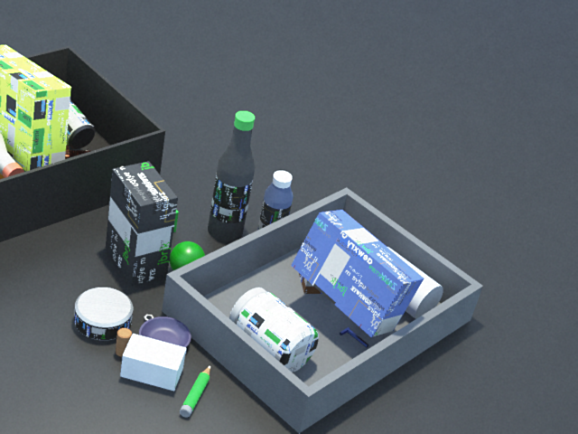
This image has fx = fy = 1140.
1. What's the depth of the marker at (195, 393) in this frame? A rough figure will do. Write numbers in words.
one hundred sixty centimetres
2. What's the range from the camera to the jar at (275, 327)? A rough figure will do. Write numbers in words.
one hundred sixty-four centimetres
3. Please estimate how far the jar at (275, 327) lies from point (182, 153). A rough figure will do. Write numbers in words.
fifty-four centimetres
4. Find the depth of the can at (102, 313). A rough figure will do. Write numbers in words.
one hundred sixty-six centimetres
5. Compute the depth difference, point (182, 153) minus point (157, 376). A rough figure will do. Write numbers in words.
forty-seven centimetres
